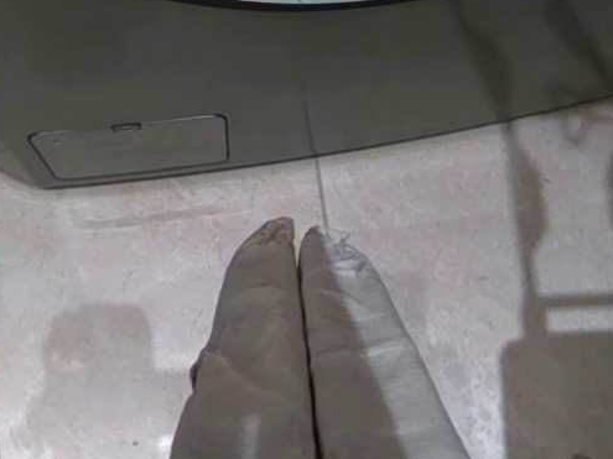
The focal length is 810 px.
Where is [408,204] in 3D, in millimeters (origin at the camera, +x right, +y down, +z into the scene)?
(96, -22, 809)

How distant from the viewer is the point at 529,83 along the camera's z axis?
0.742 metres

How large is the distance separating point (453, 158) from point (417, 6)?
28.1 cm

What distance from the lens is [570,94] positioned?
31.44 inches

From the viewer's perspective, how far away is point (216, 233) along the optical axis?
788mm

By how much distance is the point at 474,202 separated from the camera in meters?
0.815

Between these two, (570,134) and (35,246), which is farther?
(570,134)

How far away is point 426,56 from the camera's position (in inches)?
25.26

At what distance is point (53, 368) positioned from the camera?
29.30 inches

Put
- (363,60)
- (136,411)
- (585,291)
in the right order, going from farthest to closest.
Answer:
(585,291)
(136,411)
(363,60)

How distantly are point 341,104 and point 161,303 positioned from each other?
0.251 meters

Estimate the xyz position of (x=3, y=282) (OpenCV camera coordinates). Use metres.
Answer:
(-0.295, 0.051, 0.761)

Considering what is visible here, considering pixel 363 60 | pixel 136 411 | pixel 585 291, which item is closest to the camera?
pixel 363 60

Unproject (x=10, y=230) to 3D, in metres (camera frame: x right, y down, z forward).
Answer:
(-0.291, 0.001, 0.775)

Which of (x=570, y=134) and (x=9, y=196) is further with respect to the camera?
(x=570, y=134)

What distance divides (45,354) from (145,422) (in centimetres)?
11.7

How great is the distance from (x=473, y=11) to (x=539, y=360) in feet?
1.141

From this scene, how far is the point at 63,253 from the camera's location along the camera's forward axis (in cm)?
77.4

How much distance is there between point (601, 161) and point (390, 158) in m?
0.206

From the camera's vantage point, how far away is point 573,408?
76.8 centimetres

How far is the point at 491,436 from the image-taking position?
2.477 feet

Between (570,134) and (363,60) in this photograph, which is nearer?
(363,60)

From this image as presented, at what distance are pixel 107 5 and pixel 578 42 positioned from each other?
38.9 cm
